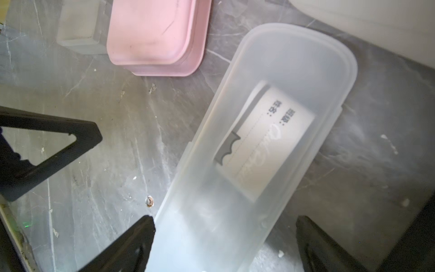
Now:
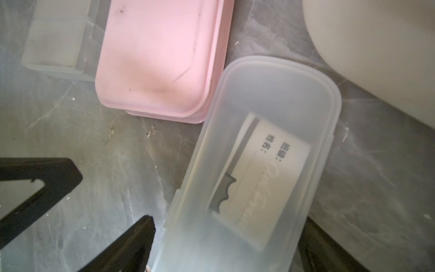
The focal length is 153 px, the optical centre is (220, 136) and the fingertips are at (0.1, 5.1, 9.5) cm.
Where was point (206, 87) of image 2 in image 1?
[187, 36]
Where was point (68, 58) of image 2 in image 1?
[88, 31]
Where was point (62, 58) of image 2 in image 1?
[83, 32]
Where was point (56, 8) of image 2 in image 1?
out of view
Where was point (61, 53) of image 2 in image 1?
[82, 28]
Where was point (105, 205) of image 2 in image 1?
[119, 151]
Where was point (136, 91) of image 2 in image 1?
[134, 46]
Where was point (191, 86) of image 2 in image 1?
[175, 36]
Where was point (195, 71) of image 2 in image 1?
[178, 23]
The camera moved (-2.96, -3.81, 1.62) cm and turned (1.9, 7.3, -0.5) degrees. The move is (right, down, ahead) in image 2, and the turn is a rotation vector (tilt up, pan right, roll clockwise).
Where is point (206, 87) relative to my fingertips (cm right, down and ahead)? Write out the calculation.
In image 1: (187, 36)
Lens distortion: small, but non-square pixels can throw off triangulation
Depth: about 10.1 cm
Right of the camera: about -0.9 cm
Down from the camera: about -3.0 cm
From the fingertips = (right, down, depth) - fingertips = (-0.9, -3.0, 10.1) - (0.1, 5.1, 9.5) = (-1.0, -8.1, 0.6) cm
Is that point where the fingertips would close? no
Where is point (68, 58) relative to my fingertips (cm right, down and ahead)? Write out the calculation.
In image 1: (88, 31)
Lens distortion: small, but non-square pixels can throw off triangulation
Depth: about 12.9 cm
Right of the camera: about -12.8 cm
Down from the camera: about -6.1 cm
From the fingertips = (right, down, depth) - fingertips = (-12.8, -6.1, 12.9) - (0.1, 5.1, 9.5) = (-12.9, -11.2, 3.4) cm
Is that point where the fingertips would close? no
